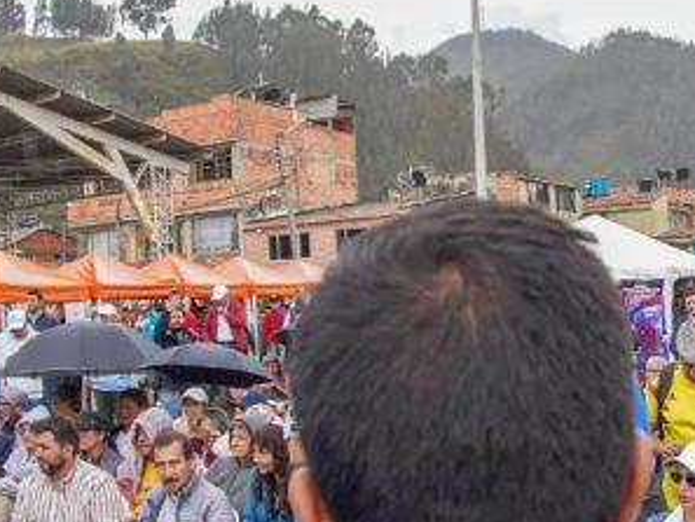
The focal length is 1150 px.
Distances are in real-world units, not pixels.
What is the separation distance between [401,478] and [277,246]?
42.9 m

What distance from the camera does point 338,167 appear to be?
5579 cm

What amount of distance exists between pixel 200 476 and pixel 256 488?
672 millimetres

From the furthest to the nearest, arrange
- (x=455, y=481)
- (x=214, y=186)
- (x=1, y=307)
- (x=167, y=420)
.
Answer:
(x=214, y=186) → (x=1, y=307) → (x=167, y=420) → (x=455, y=481)

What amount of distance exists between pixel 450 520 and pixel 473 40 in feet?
62.4

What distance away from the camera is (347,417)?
1051 mm

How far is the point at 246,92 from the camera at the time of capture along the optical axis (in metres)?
54.8

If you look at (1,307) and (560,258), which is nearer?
(560,258)

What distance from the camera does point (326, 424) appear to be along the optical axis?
1.06 m

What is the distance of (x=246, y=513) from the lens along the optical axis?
714 centimetres

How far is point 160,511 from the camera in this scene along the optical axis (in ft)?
21.2

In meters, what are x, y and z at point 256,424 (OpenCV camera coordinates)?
(-0.54, 1.00, 7.18)

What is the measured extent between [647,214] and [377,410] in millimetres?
51228

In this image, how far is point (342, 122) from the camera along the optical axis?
5788 cm

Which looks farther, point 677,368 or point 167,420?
point 167,420

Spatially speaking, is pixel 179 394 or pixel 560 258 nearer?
pixel 560 258

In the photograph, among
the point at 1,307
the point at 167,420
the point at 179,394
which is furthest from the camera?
the point at 1,307

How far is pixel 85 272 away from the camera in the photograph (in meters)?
16.1

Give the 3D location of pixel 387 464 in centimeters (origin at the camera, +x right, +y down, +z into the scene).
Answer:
(4, 18, 103)

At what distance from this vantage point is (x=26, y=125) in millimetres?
19015

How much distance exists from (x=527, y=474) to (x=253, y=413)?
21.6 feet

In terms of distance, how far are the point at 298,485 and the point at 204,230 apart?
4559 centimetres

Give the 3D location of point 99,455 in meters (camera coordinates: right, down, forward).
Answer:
(-1.60, 1.28, 7.92)
